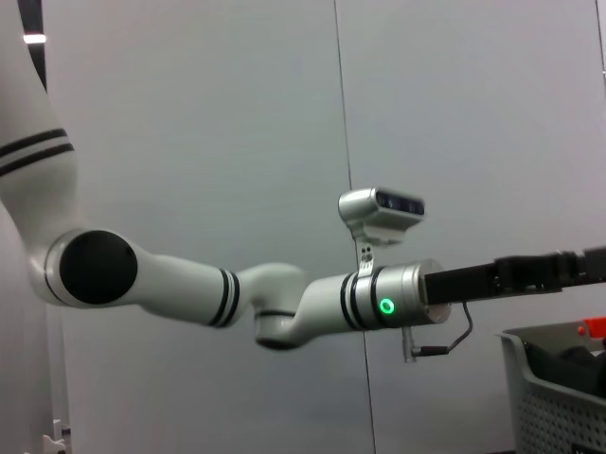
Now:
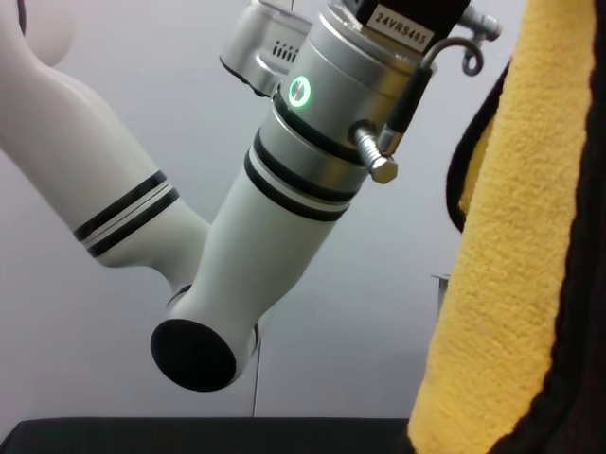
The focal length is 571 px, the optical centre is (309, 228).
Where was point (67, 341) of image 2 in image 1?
[229, 417]
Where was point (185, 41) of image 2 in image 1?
[278, 170]
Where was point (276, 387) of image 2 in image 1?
[399, 434]
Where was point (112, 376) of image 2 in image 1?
[266, 441]
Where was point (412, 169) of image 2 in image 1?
[481, 230]
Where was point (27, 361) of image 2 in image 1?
[203, 436]
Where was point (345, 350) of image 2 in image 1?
[452, 395]
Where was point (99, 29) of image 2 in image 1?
[216, 177]
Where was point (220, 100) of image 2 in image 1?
[312, 209]
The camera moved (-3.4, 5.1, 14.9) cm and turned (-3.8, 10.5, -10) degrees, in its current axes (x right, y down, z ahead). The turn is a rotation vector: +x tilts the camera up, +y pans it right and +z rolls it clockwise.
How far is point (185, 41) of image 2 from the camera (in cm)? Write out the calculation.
Same point in image 1: (278, 170)
Lens distortion: small
Without the rotation = (278, 170) rotated by (3.8, -10.5, 10) degrees = (185, 115)
Disparity in y = 115 - 41 = 74 px
Pixels from centre = 115 - 228 = -113 px
Depth = (focal length * move down - pixels from centre * move ahead) / disparity = (571 * 5.1 - (-113) * 14.9) / 74 = (2912.1 - (-1683.7)) / 74 = 4595.8 / 74 = 62.1 cm
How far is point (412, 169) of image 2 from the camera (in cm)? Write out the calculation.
Same point in image 1: (481, 230)
Lens distortion: small
Without the rotation = (481, 230) rotated by (3.8, -10.5, 10) degrees = (373, 213)
Disparity in y = 213 - 169 = 44 px
Pixels from centre = 213 - 228 = -15 px
Depth = (focal length * move down - pixels from centre * move ahead) / disparity = (571 * 5.1 - (-15) * 14.9) / 44 = (2912.1 - (-223.5)) / 44 = 3135.6 / 44 = 71.3 cm
